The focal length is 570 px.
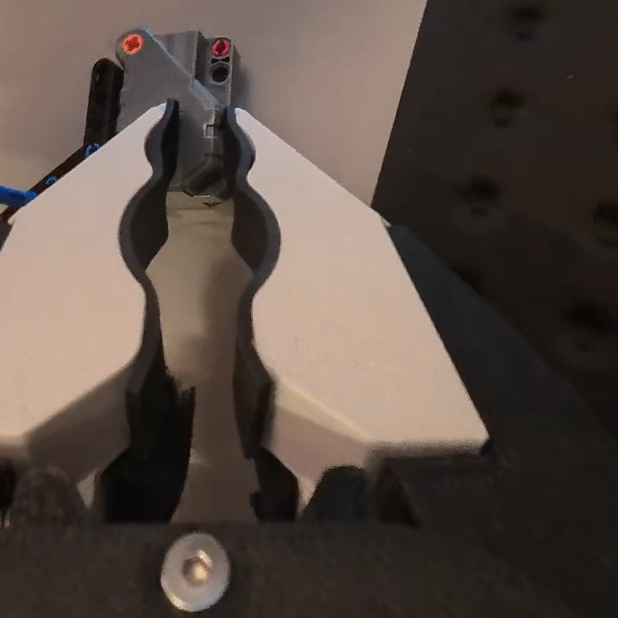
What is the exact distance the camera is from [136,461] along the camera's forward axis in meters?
0.157

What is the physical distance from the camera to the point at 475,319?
0.086 meters

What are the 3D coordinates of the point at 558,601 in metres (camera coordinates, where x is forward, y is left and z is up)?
(0.063, -0.020, -0.024)

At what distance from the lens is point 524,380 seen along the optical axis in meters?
0.080

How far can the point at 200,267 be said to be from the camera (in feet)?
0.537

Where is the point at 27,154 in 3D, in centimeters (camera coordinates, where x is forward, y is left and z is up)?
(17.5, 9.7, 5.3)

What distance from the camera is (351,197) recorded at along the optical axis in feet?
0.336

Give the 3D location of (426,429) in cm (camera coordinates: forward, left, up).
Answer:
(7.3, -1.2, -1.2)

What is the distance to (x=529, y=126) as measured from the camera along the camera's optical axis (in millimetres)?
132

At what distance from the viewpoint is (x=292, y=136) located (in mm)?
160

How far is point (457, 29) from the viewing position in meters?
0.137

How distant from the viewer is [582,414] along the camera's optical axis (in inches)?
3.06
